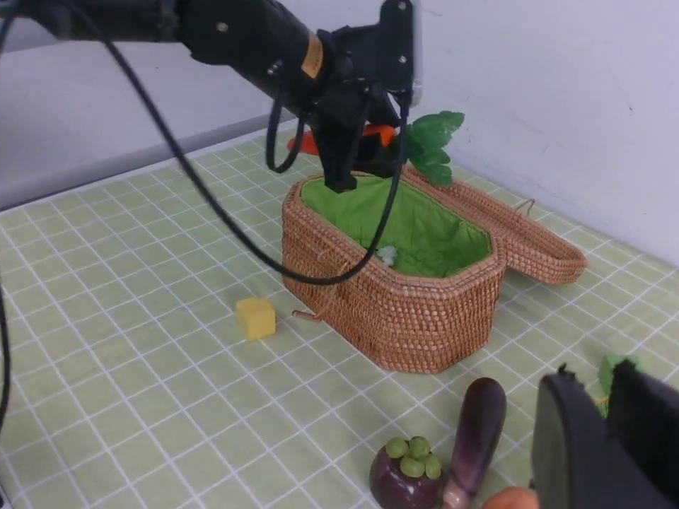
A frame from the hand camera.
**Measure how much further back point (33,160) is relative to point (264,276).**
20.0 centimeters

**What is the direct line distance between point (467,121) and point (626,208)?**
30.0 centimeters

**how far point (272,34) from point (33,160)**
75.8 centimeters

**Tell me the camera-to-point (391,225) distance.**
83.2 centimeters

